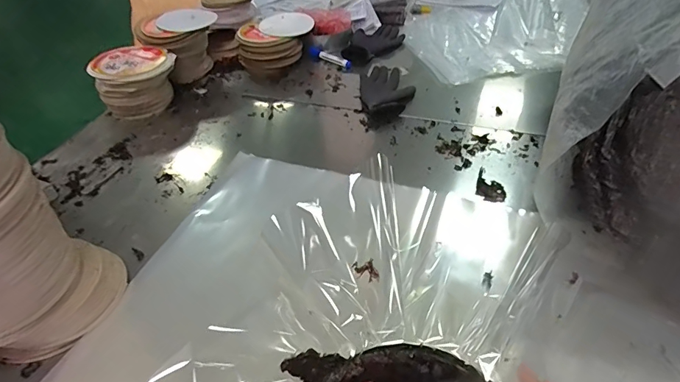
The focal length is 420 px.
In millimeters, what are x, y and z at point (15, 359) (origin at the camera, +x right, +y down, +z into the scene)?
(-395, 205, 508)

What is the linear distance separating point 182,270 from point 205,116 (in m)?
0.41

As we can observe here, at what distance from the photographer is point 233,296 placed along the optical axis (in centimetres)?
55.5

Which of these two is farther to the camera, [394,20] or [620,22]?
[394,20]

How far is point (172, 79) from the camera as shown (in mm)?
942

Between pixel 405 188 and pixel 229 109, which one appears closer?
pixel 405 188

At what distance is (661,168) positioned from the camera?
45.4 centimetres

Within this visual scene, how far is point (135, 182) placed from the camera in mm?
744

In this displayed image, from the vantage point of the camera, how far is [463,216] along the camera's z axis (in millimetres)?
681

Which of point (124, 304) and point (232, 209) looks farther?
point (232, 209)

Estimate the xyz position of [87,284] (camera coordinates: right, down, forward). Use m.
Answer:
(-0.312, 0.116, 0.518)

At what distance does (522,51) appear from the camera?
1.06m

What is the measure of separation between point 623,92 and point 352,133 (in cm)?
48.4

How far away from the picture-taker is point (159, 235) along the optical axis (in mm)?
647

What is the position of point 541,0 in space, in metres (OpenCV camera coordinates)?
(0.589, -0.558, 1.247)

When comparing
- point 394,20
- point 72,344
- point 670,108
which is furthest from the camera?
point 394,20

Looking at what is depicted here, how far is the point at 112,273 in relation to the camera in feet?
1.83

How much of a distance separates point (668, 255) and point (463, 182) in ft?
1.06

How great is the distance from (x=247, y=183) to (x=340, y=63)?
46.2 cm

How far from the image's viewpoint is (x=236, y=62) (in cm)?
105.6

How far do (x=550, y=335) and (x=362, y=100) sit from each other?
589 mm

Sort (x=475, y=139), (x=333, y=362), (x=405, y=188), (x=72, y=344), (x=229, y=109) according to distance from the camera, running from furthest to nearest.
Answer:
(x=229, y=109), (x=475, y=139), (x=405, y=188), (x=72, y=344), (x=333, y=362)

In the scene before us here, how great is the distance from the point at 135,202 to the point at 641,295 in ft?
2.47
